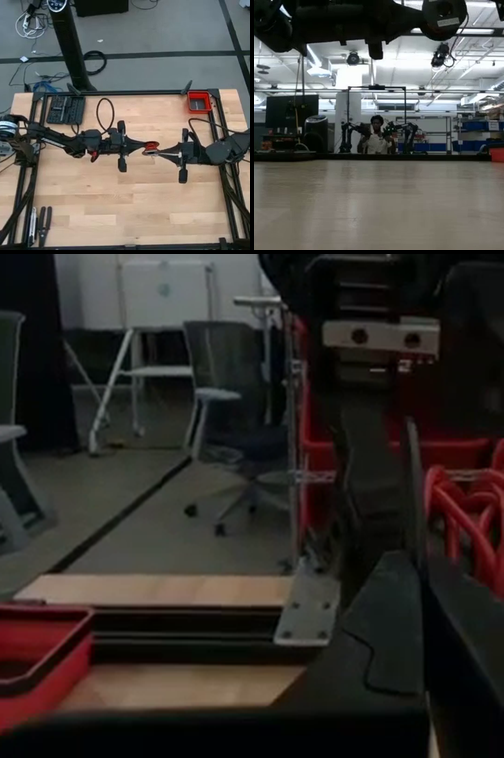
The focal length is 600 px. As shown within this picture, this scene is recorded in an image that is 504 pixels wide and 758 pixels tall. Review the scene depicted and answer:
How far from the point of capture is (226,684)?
0.513 metres

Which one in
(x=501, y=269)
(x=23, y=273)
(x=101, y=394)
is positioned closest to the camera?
(x=501, y=269)

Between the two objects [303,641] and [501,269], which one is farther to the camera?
[303,641]

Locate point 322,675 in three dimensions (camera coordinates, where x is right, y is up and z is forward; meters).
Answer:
(0.008, -0.018, 0.065)

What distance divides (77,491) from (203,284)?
1.769 m

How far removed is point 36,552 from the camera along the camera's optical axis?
292.2 cm

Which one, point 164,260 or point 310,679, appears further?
point 164,260

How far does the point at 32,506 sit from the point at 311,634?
1618 millimetres

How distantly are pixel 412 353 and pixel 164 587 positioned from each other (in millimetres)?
511

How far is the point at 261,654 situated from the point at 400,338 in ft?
1.213

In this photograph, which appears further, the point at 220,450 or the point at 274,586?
the point at 220,450

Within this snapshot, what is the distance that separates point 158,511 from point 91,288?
2153 mm

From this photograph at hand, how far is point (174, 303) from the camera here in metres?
4.520

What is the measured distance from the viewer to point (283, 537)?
2886mm

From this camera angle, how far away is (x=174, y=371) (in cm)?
477.4

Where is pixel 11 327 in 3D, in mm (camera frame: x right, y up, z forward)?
(-695, 532, 1930)

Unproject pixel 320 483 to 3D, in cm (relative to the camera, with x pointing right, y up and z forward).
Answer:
(20.7, 6.6, 177.1)

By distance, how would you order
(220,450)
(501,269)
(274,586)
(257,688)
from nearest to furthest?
(501,269) < (257,688) < (274,586) < (220,450)

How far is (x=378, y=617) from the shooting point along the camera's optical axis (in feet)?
0.255

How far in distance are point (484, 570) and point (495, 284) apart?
0.100 meters

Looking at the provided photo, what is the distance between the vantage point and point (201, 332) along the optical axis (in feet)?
10.832

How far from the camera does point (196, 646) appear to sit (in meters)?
0.546

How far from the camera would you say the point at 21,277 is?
4.121 metres
